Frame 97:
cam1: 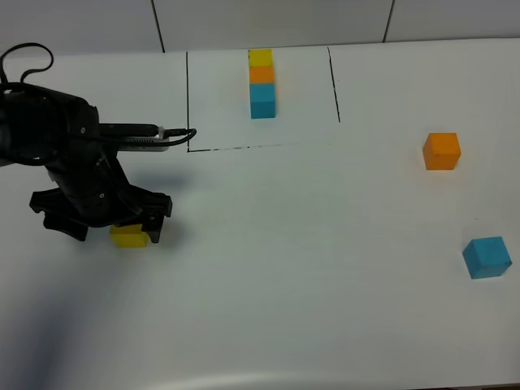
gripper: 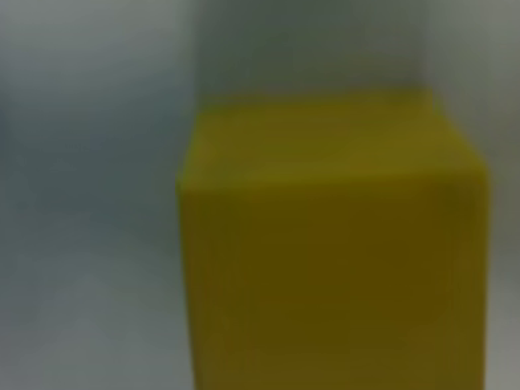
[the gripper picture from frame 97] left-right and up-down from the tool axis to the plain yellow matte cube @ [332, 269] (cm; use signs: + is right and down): 0.5, -2.2
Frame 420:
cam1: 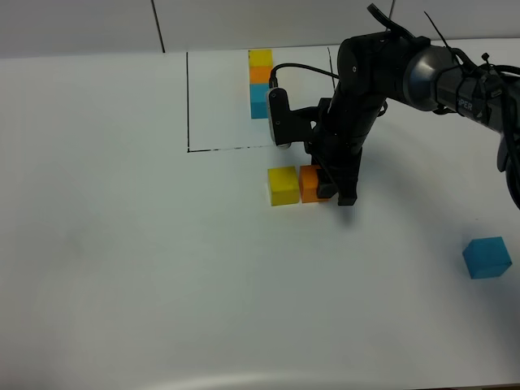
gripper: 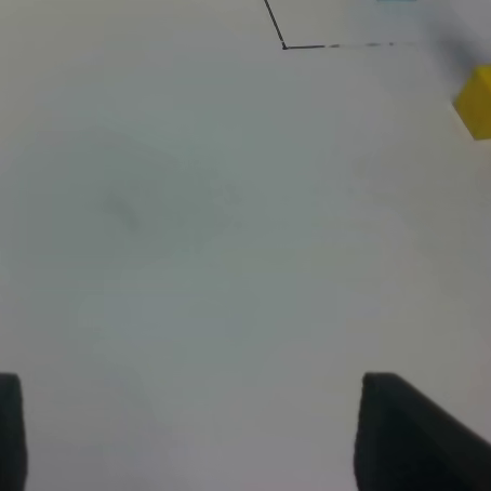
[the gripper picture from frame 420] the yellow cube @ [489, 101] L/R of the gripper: right
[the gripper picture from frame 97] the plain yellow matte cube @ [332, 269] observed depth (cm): 10.7
